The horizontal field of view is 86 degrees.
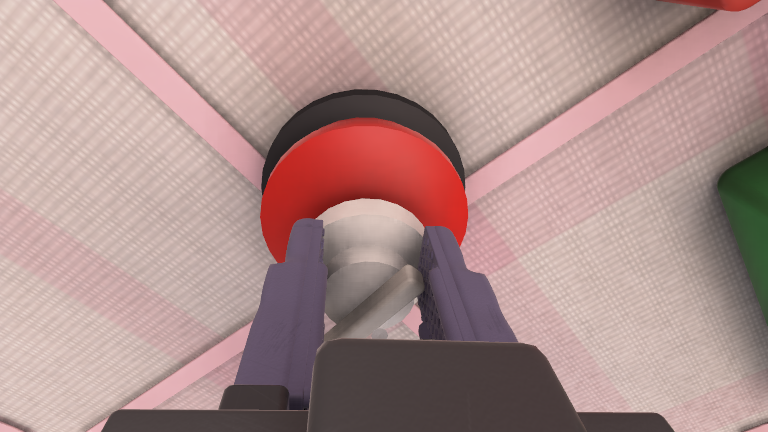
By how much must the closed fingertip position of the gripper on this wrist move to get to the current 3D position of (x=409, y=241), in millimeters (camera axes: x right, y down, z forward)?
(15, -5, 4)

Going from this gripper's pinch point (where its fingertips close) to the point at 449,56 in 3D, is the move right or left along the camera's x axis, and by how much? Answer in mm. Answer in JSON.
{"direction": "right", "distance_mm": 36}

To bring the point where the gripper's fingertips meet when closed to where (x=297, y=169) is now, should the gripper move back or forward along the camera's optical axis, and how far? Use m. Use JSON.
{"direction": "forward", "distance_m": 0.023}

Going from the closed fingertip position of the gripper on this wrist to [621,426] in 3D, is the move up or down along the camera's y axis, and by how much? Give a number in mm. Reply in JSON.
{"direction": "down", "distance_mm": 22}

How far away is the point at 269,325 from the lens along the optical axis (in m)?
0.098

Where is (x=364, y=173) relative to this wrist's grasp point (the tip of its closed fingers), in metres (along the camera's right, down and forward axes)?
(-0.004, -0.033, 0.020)

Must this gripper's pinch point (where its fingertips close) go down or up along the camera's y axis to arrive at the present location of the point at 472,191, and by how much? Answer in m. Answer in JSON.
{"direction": "up", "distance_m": 0.028}

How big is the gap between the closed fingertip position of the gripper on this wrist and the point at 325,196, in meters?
0.040

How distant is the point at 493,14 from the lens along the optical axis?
0.191 meters

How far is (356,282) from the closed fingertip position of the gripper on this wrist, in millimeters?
13

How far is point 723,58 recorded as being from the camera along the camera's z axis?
0.680 feet

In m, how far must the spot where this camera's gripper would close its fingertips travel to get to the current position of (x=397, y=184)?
0.038

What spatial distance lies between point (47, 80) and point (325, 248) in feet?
0.523

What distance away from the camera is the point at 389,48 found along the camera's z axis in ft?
0.644

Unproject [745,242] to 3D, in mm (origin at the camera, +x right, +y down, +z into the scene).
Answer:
(220, 16, 253)

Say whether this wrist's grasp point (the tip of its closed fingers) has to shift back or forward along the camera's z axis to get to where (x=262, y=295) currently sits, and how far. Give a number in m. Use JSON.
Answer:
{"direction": "back", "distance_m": 0.049}

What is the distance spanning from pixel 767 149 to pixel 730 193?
3.0 cm

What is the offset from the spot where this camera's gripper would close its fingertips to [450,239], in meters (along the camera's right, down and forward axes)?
(0.028, -0.006, -0.013)

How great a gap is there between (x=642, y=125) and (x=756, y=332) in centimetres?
22.3

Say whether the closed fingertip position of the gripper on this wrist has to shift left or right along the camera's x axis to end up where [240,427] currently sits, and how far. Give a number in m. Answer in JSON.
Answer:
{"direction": "left", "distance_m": 0.018}
